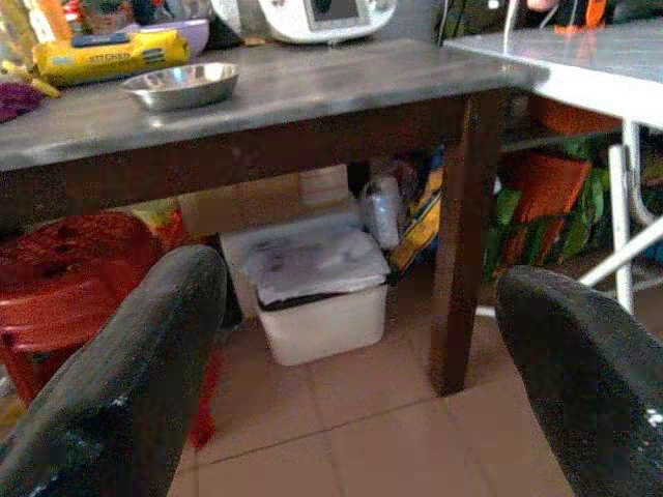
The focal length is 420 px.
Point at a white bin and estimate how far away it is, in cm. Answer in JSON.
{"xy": [342, 323], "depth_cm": 101.4}
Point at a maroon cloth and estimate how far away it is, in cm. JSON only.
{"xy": [19, 98], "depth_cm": 58.2}
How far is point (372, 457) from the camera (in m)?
0.868
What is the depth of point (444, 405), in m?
0.948
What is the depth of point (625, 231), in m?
0.760
